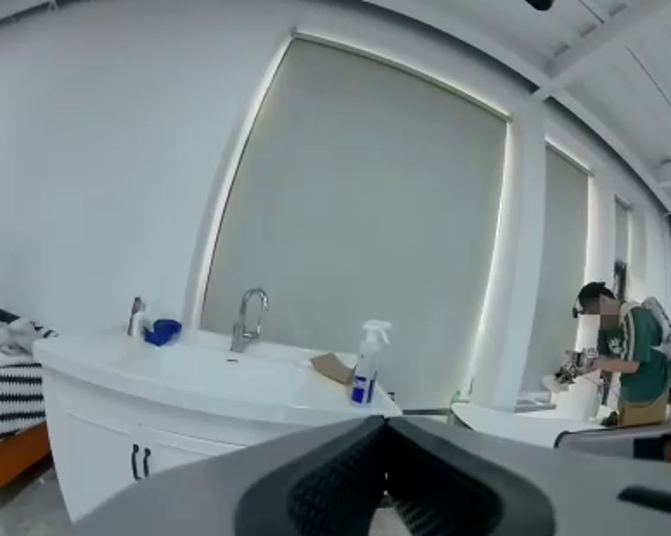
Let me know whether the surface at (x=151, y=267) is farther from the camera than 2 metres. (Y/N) N
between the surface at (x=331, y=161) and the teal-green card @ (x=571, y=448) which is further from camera No teal-green card visible
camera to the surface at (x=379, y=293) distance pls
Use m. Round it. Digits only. 1.4
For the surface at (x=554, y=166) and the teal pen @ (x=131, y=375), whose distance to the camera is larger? Not in frame
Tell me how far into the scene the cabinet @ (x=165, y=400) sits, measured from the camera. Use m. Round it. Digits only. 0.5
